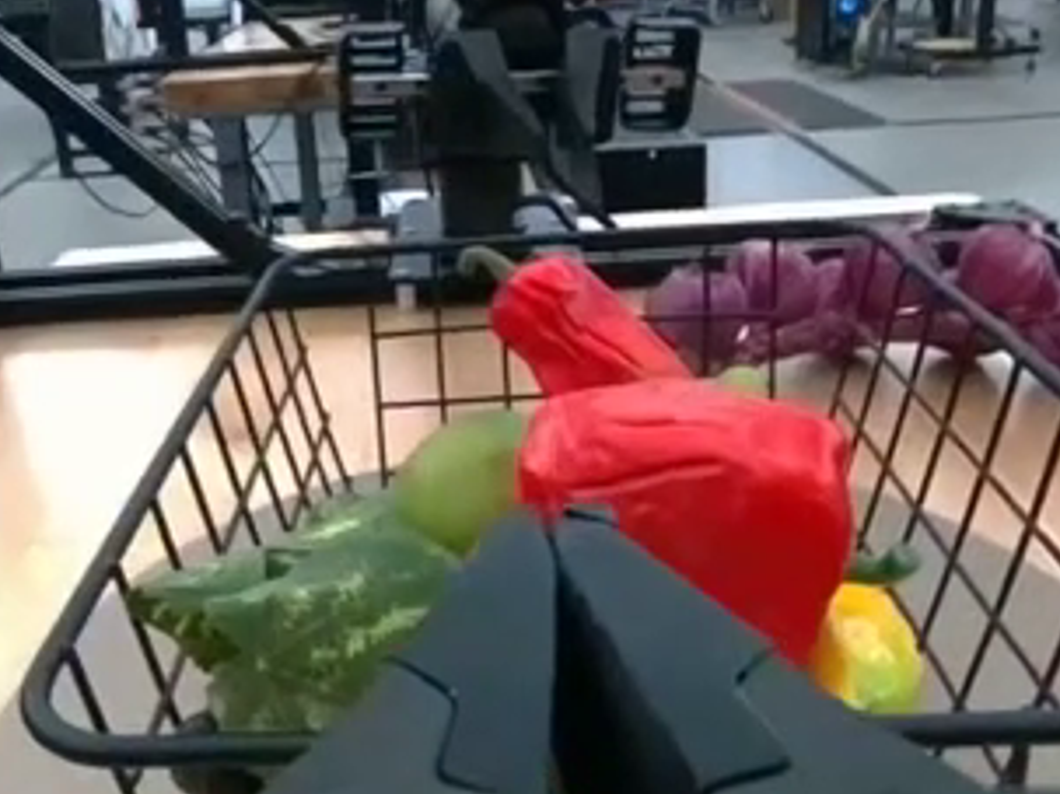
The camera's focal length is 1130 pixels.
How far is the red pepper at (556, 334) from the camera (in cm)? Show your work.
Real size: about 3.4 cm
Edge pixels: (528, 363), (607, 284)
Apparent size = sqrt((607 - 528)^2 + (363 - 284)^2) = 112 px
Depth = focal length * real size / apparent size = 1130 * 3.4 / 112 = 34.3 cm
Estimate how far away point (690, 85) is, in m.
0.58
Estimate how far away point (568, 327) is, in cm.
33.3
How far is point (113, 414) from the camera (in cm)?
61.2
